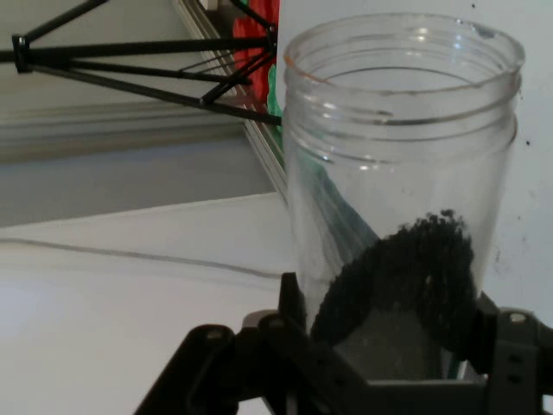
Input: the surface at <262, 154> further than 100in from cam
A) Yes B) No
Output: B)
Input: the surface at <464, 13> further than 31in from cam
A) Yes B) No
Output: B)
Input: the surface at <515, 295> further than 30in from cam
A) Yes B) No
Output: B)
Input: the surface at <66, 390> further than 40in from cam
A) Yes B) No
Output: B)
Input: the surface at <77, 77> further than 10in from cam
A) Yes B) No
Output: A)
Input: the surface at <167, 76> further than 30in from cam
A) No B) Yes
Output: B)
